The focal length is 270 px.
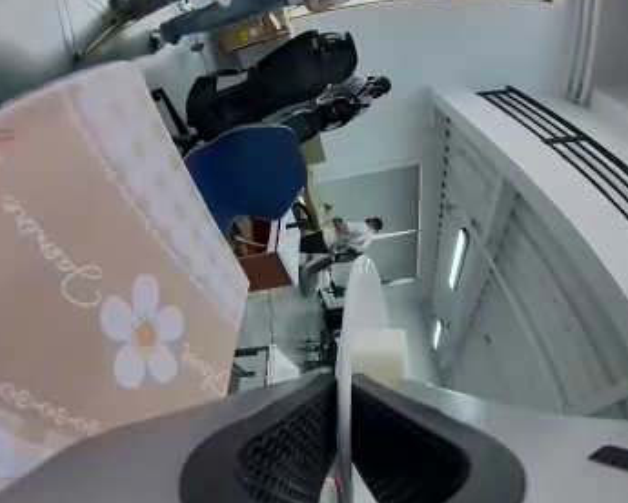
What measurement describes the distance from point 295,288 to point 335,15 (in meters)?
4.018

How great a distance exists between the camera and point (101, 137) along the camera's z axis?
1.096 ft

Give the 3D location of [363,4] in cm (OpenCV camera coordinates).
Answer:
(53.3, -295.8, 255.7)

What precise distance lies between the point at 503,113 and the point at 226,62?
2952 mm

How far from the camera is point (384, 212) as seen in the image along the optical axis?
4741mm

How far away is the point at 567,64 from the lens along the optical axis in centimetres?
257.9

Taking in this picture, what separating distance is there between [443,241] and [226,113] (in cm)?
448.7

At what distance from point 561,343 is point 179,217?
2.761 meters

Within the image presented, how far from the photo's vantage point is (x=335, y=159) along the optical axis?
13.182ft

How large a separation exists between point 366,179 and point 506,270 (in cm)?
251.6

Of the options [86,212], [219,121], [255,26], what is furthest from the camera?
[255,26]

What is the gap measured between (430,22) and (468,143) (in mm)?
1617

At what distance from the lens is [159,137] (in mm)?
470

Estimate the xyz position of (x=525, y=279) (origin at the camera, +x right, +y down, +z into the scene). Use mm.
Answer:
(2057, 296, 2247)

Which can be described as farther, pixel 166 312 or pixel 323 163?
pixel 323 163

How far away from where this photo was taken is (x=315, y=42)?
40.06 inches

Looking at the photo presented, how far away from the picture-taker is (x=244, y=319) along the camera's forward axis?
8.583ft

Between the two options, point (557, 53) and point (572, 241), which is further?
point (557, 53)

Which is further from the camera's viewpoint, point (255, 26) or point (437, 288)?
point (437, 288)

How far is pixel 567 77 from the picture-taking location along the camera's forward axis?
2.704 m

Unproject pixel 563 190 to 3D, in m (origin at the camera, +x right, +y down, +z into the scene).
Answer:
(1.732, -0.418, 1.453)

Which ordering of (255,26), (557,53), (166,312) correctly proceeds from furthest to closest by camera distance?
1. (557,53)
2. (255,26)
3. (166,312)

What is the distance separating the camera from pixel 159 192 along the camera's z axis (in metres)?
0.465
